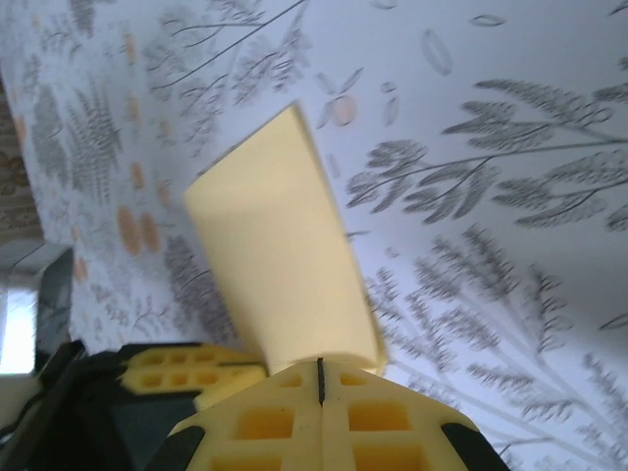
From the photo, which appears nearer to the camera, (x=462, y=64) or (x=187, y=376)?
(x=462, y=64)

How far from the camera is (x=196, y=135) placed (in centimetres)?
19.2

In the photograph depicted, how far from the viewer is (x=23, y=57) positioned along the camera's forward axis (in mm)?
406

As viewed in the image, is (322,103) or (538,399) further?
(322,103)

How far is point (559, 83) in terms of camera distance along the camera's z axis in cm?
8.2

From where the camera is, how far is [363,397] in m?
0.07

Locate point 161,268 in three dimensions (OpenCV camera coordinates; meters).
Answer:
(-0.107, 0.023, 0.263)

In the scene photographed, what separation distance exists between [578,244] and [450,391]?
0.196 ft

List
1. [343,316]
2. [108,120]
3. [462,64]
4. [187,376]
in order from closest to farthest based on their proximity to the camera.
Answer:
[462,64] → [343,316] → [187,376] → [108,120]

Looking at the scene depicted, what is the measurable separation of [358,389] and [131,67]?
23.3 cm

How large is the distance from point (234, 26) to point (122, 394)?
0.514 feet

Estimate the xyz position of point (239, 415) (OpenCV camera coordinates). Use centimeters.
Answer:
(-1.4, 3.2, 6.8)

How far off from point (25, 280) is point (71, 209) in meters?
0.32

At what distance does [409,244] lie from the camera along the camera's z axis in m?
0.12

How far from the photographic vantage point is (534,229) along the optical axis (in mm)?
92

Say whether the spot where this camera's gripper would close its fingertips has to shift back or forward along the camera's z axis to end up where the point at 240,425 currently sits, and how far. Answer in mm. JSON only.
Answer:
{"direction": "back", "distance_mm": 25}

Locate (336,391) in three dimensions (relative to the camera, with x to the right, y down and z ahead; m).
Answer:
(0.004, 0.030, 0.074)

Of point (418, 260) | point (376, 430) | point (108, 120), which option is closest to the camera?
point (376, 430)

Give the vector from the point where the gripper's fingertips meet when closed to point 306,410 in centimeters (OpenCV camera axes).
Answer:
(-0.3, -0.5, -2.6)

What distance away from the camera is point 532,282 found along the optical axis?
9.5 centimetres

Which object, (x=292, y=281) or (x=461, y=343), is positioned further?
(x=292, y=281)

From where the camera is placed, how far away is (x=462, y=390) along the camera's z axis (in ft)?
0.38

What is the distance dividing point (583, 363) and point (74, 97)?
37.8cm

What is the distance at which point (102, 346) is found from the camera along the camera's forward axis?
0.45m

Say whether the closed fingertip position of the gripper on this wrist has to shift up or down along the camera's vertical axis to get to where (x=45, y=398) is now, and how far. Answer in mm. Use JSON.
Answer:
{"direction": "down", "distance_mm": 31}

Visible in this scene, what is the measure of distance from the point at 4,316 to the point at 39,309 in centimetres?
1.0

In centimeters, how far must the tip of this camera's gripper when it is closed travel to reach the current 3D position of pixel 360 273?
4.9
